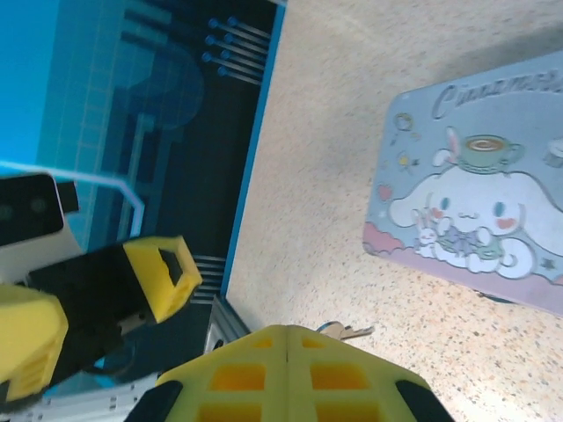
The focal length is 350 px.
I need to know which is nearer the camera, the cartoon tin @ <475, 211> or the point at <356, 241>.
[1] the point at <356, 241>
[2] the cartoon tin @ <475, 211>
2
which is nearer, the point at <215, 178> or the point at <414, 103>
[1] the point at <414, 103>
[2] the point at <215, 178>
1
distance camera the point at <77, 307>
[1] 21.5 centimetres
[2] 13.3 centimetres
1
